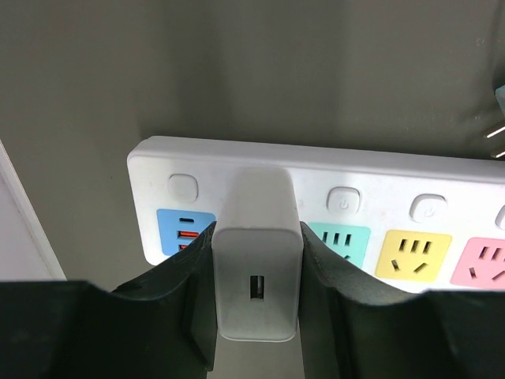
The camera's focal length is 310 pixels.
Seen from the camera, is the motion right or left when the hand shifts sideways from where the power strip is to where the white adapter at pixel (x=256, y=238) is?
left
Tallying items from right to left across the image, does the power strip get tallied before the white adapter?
yes
